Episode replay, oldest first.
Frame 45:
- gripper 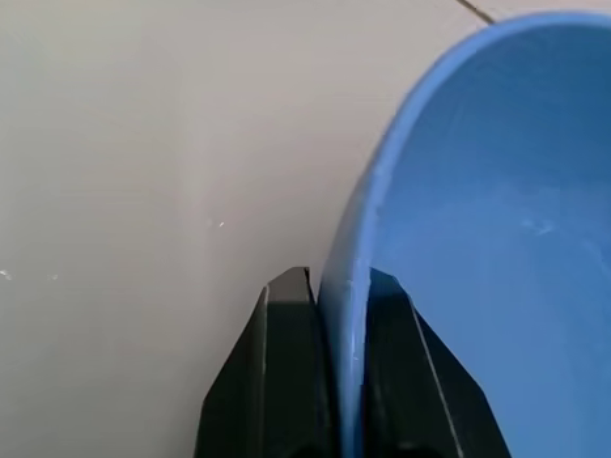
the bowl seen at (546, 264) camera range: 14.0 centimeters
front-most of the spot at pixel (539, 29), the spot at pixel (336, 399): The spot at pixel (336, 399)
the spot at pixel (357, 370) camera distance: 6.4 centimeters
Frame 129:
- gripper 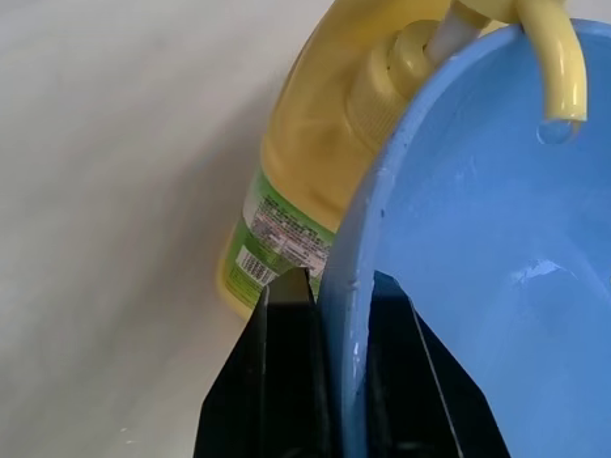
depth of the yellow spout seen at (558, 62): 8.3 centimeters
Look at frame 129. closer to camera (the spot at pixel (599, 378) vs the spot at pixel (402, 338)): The spot at pixel (402, 338)
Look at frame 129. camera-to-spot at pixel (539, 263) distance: 13.9 centimeters
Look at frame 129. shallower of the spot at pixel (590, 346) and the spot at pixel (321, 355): The spot at pixel (321, 355)
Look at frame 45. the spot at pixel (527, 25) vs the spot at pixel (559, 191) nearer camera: The spot at pixel (527, 25)
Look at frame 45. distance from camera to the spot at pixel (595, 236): 14.5 centimeters
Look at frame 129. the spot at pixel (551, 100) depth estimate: 8.6 centimeters
